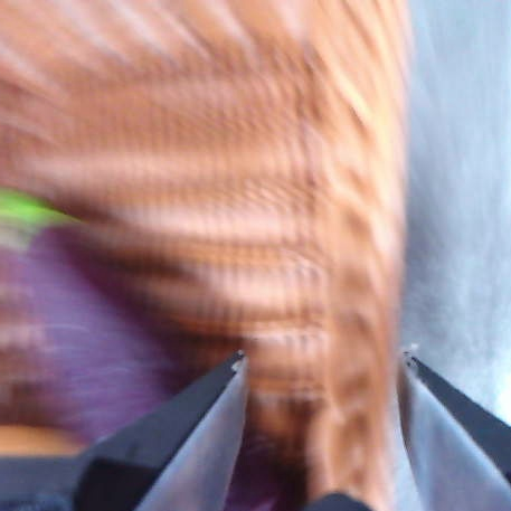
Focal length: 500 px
Lateral offset, tool tip to the eggplant @ x=64, y=334 in metres?
Answer: 0.084 to the left
By how much should the gripper move forward to bring its tips level with the eggplant @ x=64, y=334 in metres?
Answer: 0.025
Can you confirm the jaws are lined up with the basket @ x=301, y=201 to within 0.02 m?
Answer: no
Would the gripper still be short of the basket @ x=301, y=201 after advancing 0.078 m in the direction it points?
Answer: no
